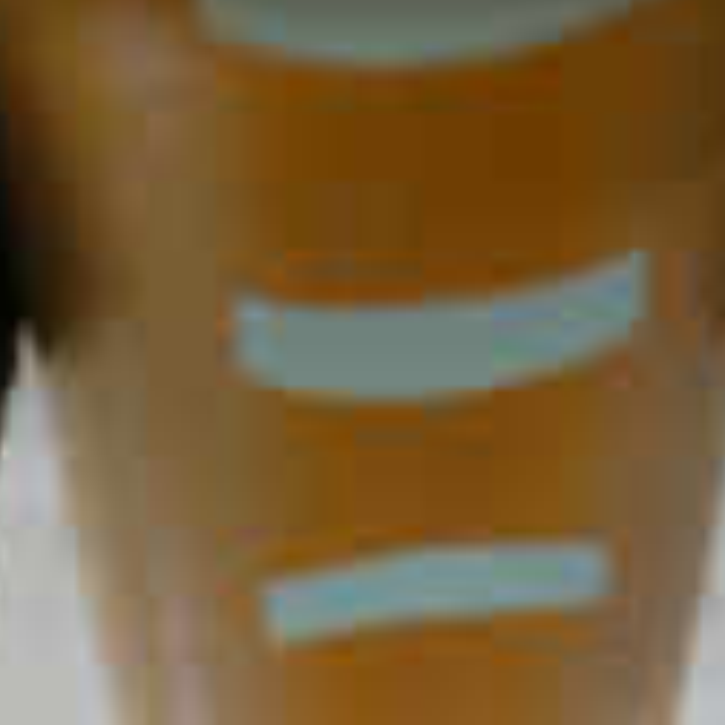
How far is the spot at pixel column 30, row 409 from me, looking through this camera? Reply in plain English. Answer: In this image, the depth of the spot at pixel column 30, row 409 is roughly 0.097 metres.
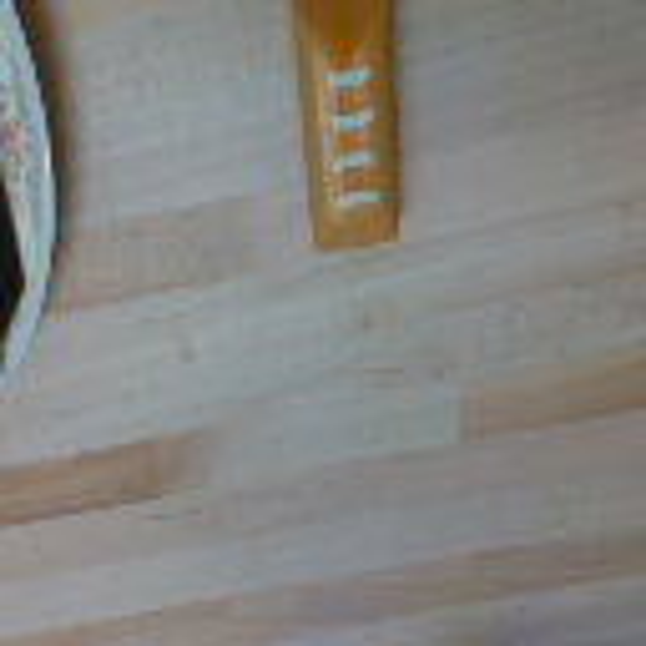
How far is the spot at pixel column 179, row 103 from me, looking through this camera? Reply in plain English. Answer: In this image, the depth of the spot at pixel column 179, row 103 is roughly 0.324 metres.
